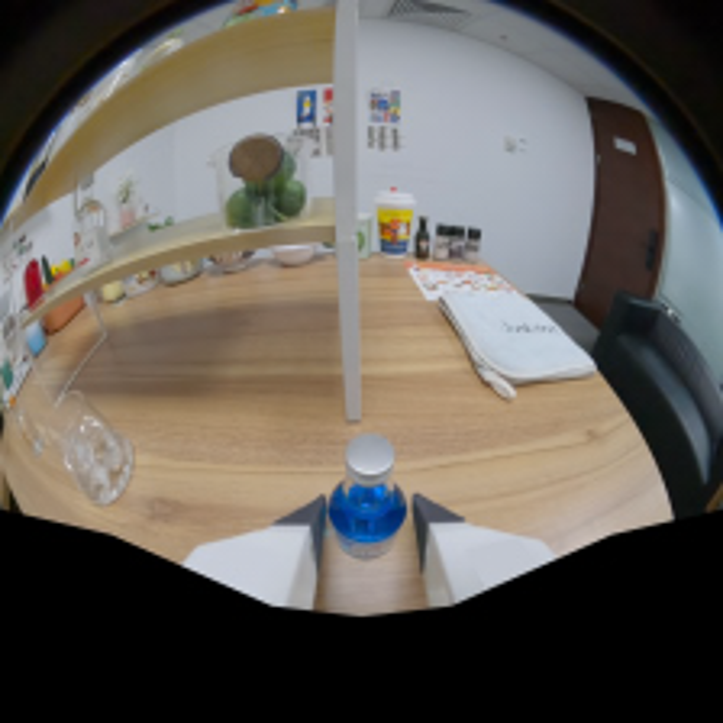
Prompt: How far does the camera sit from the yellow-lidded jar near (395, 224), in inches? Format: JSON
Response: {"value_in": 20.9}

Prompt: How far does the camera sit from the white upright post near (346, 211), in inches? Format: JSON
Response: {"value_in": 5.1}

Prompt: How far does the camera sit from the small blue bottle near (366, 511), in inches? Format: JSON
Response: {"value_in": 4.4}

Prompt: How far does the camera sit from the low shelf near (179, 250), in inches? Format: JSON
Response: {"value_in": 5.3}

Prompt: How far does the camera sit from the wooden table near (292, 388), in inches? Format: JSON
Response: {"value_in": 10.6}

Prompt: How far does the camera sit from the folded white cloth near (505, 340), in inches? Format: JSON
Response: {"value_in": 12.0}

